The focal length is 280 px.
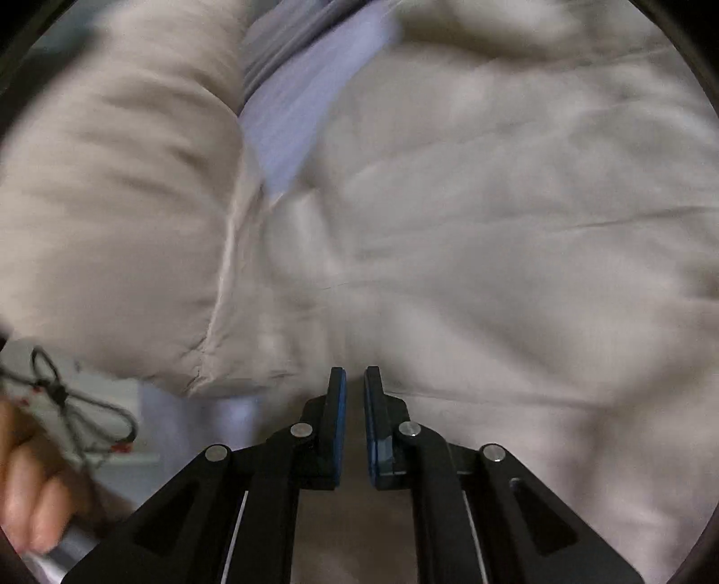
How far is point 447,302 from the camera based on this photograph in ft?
0.422

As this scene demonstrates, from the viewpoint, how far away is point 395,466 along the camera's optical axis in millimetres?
66

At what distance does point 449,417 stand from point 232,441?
0.153 m

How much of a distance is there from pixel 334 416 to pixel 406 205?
4.59 inches

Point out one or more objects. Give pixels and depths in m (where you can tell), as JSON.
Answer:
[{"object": "lifted sleeve", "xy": [117, 216]}, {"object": "coat", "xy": [517, 234], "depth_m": 0.111}]

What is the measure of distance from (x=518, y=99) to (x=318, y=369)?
201mm

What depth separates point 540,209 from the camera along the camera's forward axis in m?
0.104

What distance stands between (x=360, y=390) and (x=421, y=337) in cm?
4.1

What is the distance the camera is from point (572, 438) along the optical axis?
7.5 centimetres

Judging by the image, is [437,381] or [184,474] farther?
[437,381]

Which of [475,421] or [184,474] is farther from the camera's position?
[475,421]

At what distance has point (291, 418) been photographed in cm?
15.0

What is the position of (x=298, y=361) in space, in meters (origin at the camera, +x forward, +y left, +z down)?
(0.160, 0.034, 0.033)

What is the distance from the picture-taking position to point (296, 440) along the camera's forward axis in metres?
0.070

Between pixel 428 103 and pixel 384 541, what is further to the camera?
pixel 428 103

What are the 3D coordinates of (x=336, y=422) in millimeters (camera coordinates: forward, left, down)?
(81, 6, 36)

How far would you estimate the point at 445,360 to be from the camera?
0.399 ft

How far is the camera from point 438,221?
135 millimetres
